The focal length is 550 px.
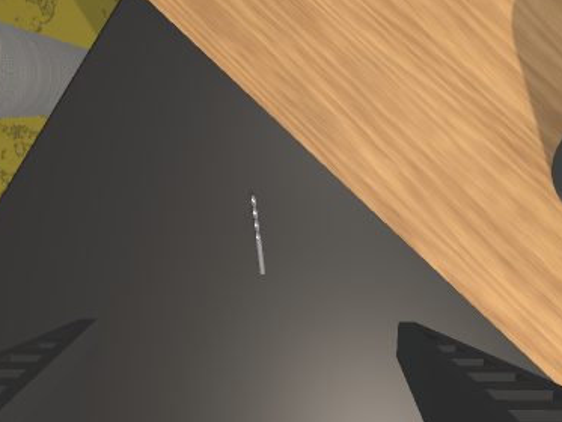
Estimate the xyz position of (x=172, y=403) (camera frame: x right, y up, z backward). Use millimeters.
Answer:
(-71, -125, -360)

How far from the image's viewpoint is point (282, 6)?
313 millimetres

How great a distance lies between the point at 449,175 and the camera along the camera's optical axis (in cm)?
33.4

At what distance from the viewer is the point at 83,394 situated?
358mm

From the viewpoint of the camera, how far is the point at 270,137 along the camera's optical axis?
329 millimetres

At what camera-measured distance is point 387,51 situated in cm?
31.9

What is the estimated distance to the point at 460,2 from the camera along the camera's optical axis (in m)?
0.315

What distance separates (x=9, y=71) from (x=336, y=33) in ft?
0.939

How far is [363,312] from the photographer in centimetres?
35.1

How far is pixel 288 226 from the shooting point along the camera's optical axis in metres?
0.339

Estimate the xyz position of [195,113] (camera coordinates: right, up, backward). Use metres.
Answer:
(-0.051, 0.058, -0.325)

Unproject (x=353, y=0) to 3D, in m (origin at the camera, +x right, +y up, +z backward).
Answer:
(0.041, 0.120, -0.313)

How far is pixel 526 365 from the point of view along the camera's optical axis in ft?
1.178
